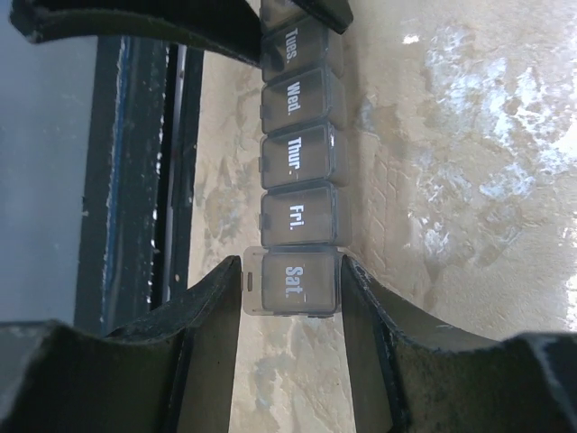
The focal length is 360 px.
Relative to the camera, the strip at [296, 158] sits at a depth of 0.164 meters.
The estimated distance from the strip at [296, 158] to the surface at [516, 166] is 0.102 meters.
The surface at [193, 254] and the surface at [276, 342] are 0.096 meters apart.
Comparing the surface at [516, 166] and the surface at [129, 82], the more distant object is the surface at [129, 82].
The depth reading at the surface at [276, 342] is 0.228 meters.
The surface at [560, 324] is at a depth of 0.150 meters.
